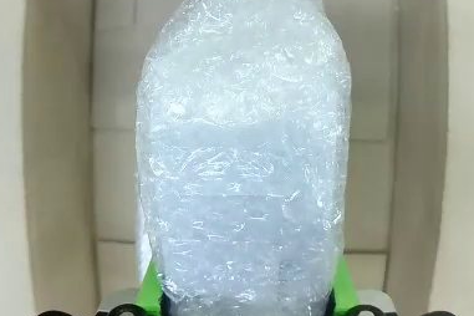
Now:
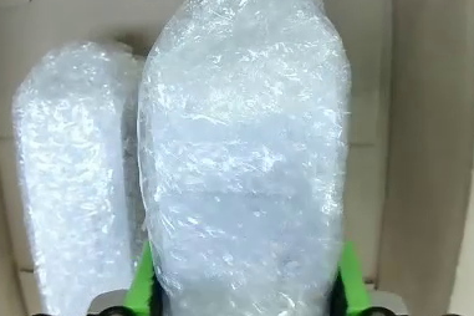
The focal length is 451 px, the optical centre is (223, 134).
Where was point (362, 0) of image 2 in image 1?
[376, 38]
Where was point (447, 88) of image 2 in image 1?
[431, 87]
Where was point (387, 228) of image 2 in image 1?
[395, 206]
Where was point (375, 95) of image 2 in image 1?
[385, 106]
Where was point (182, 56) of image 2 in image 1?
moved
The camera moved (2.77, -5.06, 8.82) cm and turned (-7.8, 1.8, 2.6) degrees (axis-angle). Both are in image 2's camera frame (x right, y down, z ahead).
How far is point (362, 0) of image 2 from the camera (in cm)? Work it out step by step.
Match in image 1: (376, 38)
Lens distortion: too large to triangulate
Depth ≈ 23.3 cm
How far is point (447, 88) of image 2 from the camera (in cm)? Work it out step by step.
Match in image 1: (431, 87)
Lens distortion: too large to triangulate
Depth ≈ 16.4 cm
